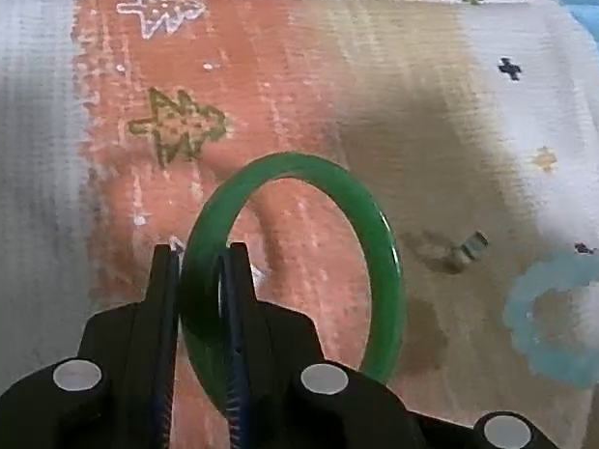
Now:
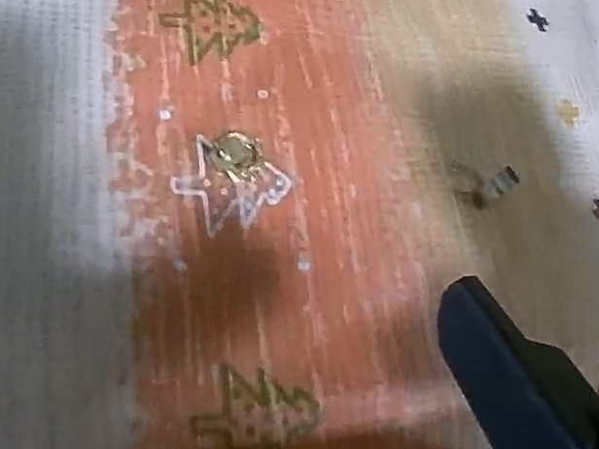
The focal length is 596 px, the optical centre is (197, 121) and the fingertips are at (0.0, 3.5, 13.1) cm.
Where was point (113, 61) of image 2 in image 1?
[88, 173]
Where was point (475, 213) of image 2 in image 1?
[449, 281]
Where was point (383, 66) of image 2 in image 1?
[350, 145]
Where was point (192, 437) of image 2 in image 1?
out of view
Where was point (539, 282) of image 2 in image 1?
[517, 342]
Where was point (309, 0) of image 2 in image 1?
[274, 88]
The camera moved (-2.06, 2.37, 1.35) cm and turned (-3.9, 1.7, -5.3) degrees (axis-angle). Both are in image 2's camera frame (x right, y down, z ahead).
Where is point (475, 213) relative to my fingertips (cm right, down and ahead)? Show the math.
Same point in image 1: (449, 281)
Lens distortion: noticeable, but triangulation still works here
Without the rotation = (449, 281) rotated by (3.9, -1.7, 5.3) degrees = (411, 258)
Parallax in x = 411 - 475 = -64 px
Pixels from centre = 411 - 197 = 214 px
Depth = (focal length * move right - pixels from centre * move ahead) / parallax = (596 * (-2.06) - 214 * 1.35) / (-64) = (-1227.76 - 288.9) / (-64) = -1516.66 / (-64) = 23.7 cm
Right of the camera ~ 12.0 cm
Down from the camera ~ 4.0 cm
Offset = (right, down, depth) - fingertips = (12.0, 4.0, 23.7) - (0.0, 3.5, 13.1) = (12.0, 0.5, 10.6) cm
Between the fingers? no
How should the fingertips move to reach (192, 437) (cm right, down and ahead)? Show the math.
Same point in image 1: out of view, so can't triangulate
Depth ~ 16.5 cm
Right of the camera ~ -0.2 cm
Down from the camera ~ 9.8 cm
Offset = (right, down, depth) - fingertips = (-0.2, 9.8, 16.5) - (0.0, 3.5, 13.1) = (-0.2, 6.3, 3.4) cm
Between the fingers? no
